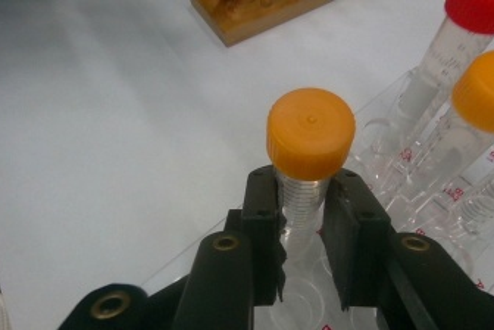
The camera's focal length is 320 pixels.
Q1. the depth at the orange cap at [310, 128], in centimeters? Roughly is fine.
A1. 6 cm

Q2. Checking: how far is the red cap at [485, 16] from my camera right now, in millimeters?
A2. 90 mm

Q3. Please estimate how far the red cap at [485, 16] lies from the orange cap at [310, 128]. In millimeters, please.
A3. 72 mm

